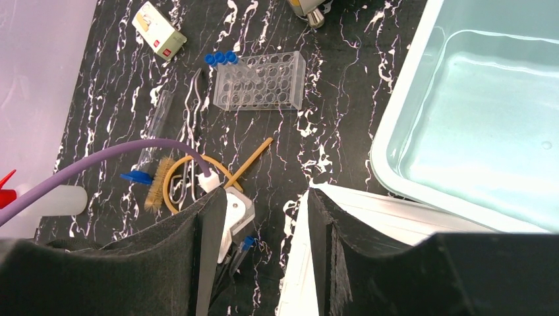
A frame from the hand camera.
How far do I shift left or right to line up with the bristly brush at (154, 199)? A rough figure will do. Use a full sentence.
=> The left/right gap between the gripper fingers and the bristly brush at (154, 199) measures 20 cm left.
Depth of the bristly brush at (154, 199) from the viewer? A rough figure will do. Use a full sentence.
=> From where the picture was taken, the bristly brush at (154, 199) is about 48 cm away.
